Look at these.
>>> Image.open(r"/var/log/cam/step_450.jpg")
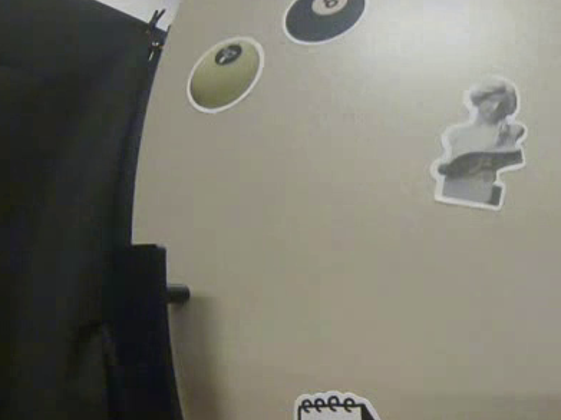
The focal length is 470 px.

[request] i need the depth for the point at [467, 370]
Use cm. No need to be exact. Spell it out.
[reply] Sixteen centimetres
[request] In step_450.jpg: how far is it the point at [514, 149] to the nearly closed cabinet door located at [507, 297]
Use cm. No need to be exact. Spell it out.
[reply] Seven centimetres
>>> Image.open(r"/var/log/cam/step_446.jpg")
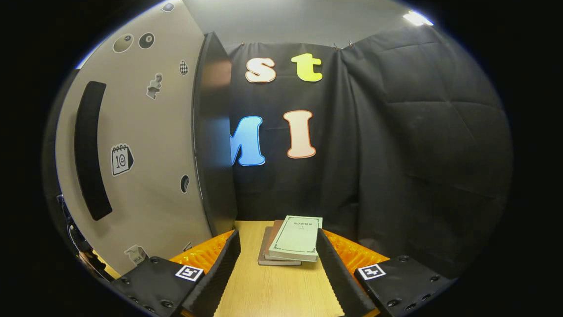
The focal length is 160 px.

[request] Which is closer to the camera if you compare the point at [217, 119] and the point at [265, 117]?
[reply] The point at [217, 119]
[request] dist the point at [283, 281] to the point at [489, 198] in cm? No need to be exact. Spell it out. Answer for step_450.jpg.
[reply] Ten centimetres
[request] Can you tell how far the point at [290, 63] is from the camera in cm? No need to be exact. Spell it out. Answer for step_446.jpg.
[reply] Eighty centimetres
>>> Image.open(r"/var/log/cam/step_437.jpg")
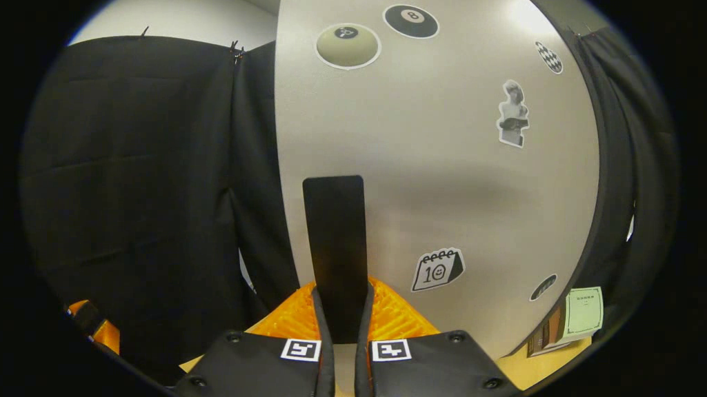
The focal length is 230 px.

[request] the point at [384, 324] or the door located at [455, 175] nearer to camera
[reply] The point at [384, 324]
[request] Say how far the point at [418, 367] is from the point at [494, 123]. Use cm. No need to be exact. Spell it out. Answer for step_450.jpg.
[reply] Twelve centimetres
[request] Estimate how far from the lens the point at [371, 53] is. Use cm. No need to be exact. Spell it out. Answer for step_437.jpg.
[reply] Thirteen centimetres
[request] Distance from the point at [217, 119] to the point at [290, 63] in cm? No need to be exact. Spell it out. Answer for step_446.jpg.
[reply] Sixty-four centimetres
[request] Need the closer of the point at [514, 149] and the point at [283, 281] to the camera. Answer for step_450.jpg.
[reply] The point at [514, 149]
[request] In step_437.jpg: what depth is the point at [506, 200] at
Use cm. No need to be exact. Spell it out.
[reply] Fifteen centimetres
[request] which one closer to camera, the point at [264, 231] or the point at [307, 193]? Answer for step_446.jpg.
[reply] The point at [264, 231]
